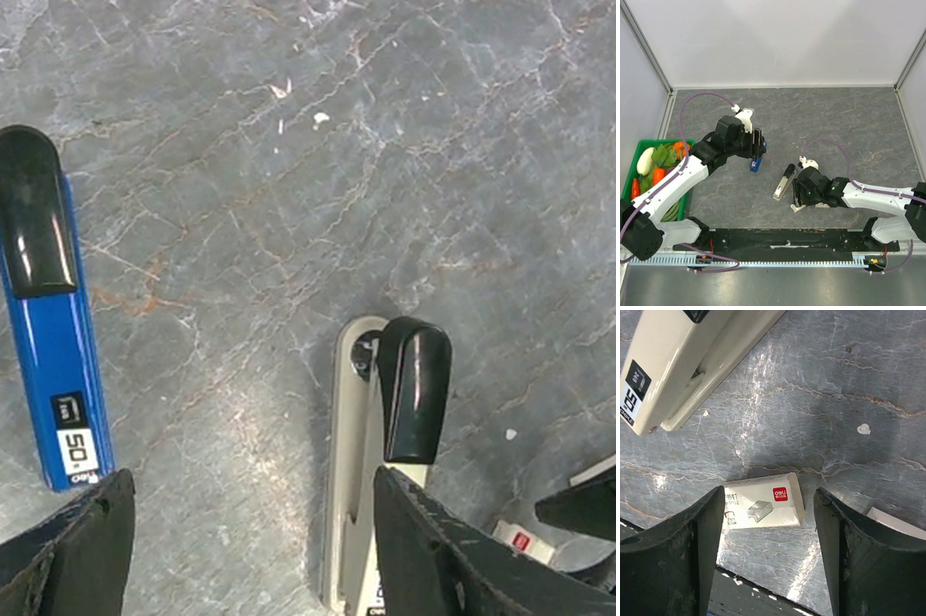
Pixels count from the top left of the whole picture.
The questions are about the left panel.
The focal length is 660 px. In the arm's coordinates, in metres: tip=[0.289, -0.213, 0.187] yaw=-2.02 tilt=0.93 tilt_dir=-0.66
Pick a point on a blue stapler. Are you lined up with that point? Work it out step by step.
Blue stapler: pixel (47, 312)
Where the gripper would land, going straight down: (153, 450)
Gap right in the picture ≈ -0.047 m
Gap up in the picture ≈ 0.057 m
Picture right, in the arm's axes = (cos(yaw), sin(yaw)) = (cos(-2.02), sin(-2.02)) = (-0.434, -0.901)
Picture up, in the arm's axes = (-sin(yaw), cos(yaw)) = (0.901, -0.434)
Move = gap right * picture right + gap up * picture up = -0.047 * (-0.434, -0.901) + 0.057 * (0.901, -0.434) = (0.072, 0.018) m
Target = tip + move = (0.289, -0.213) + (0.072, 0.018) = (0.361, -0.195) m
Distance to move = sqrt(0.072^2 + 0.018^2) = 0.074 m
Lined up (within 0.02 m)? 0.074 >= 0.02, so no
